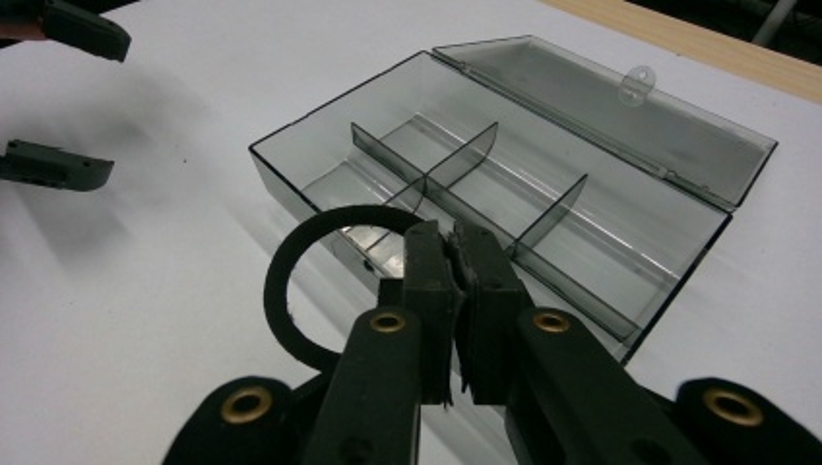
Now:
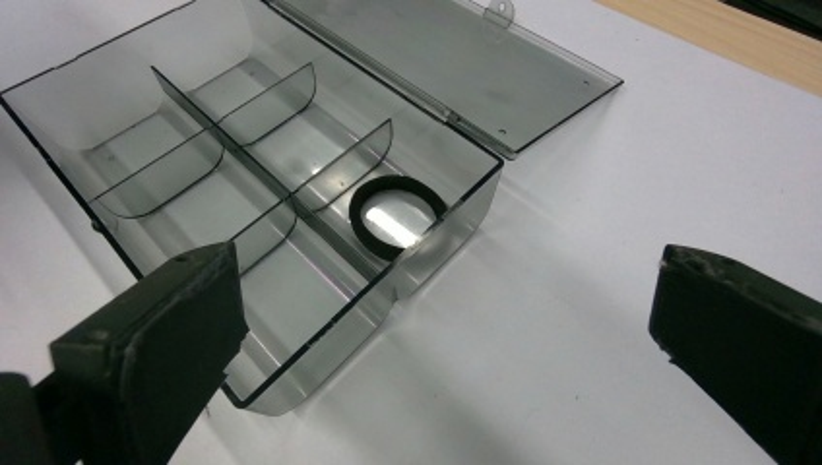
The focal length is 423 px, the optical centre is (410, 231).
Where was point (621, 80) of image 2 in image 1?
[776, 141]
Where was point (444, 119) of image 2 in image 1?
[661, 175]
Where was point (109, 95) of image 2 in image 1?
[317, 148]
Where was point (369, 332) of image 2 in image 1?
hidden
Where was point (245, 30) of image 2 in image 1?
[420, 92]
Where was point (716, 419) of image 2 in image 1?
out of view
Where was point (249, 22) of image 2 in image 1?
[425, 85]
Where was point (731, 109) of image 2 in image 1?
out of view
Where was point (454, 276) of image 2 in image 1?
[664, 322]
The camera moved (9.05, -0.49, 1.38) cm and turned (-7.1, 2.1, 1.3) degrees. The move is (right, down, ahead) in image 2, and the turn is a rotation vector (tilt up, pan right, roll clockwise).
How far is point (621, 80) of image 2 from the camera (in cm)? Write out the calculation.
Same point in image 1: (776, 141)
Lens distortion: small
Corrected for the turn = (776, 141) rotated by (7.1, -2.1, -1.3) degrees = (759, 80)
Shift in x = 759 - 621 = 138 px
Pixels from centre = 759 - 410 = 349 px
Depth = (focal length * move right - pixels from centre * move ahead) / shift = (423 * 9.05 - 349 * 1.38) / 138 = (3828.15 - 481.62) / 138 = 3346.53 / 138 = 24.3 cm
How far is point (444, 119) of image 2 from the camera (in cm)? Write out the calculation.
Same point in image 1: (661, 175)
Lens distortion: small
Corrected for the turn = (661, 175) rotated by (7.1, -2.1, -1.3) degrees = (644, 117)
Shift in x = 644 - 444 = 200 px
Pixels from centre = 644 - 410 = 234 px
Depth = (focal length * move right - pixels from centre * move ahead) / shift = (423 * 9.05 - 234 * 1.38) / 200 = (3828.15 - 322.92) / 200 = 3505.23 / 200 = 17.5 cm
